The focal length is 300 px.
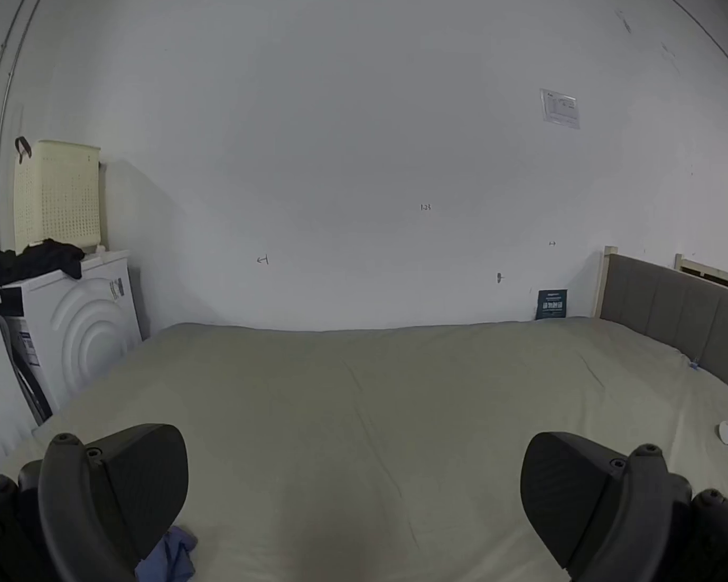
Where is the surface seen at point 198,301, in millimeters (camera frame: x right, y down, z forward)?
(-709, 44, 1164)

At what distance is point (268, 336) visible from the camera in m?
1.043

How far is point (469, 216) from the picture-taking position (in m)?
1.121

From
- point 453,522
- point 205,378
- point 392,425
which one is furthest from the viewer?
point 205,378

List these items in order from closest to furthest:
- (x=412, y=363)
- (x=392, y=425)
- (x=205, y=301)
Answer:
(x=392, y=425), (x=412, y=363), (x=205, y=301)

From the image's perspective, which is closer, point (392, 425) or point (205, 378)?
point (392, 425)

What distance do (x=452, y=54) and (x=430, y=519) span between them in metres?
1.471

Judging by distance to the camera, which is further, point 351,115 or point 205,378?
point 351,115

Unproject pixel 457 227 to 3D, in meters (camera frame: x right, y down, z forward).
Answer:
(0.370, -0.249, 1.130)

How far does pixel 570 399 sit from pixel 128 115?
77.33 inches

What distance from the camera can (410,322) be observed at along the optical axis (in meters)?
1.213

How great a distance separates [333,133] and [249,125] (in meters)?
0.339

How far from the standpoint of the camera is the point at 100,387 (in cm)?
60.0

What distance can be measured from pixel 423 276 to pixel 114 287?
1230mm

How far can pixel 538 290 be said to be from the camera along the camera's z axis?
120.6cm

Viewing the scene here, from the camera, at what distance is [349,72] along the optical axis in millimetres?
966

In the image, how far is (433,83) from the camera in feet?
3.232

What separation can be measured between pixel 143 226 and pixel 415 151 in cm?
119.4

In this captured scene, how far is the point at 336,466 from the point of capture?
47.6cm

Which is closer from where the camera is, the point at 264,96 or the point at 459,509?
the point at 459,509

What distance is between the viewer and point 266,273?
1147 mm

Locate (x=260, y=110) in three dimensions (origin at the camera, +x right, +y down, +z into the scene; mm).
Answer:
(-400, -706, 990)
